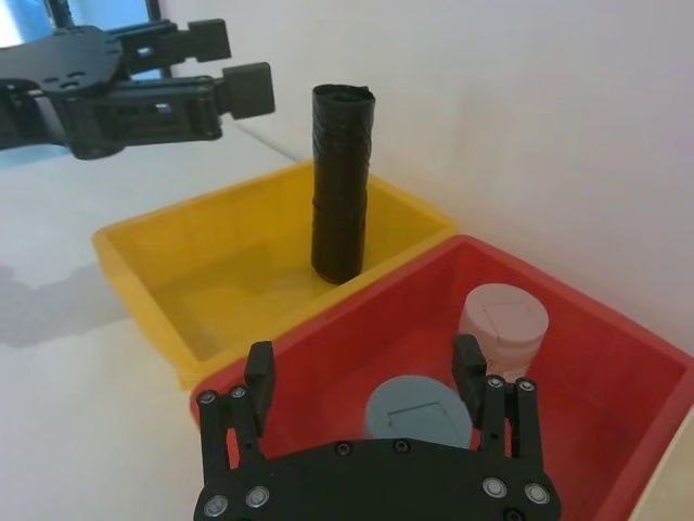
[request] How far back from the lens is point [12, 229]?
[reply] around 430 mm
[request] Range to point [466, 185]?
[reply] around 391 mm
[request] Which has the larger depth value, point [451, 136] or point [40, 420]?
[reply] point [451, 136]
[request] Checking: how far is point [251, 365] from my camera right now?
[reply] around 157 mm
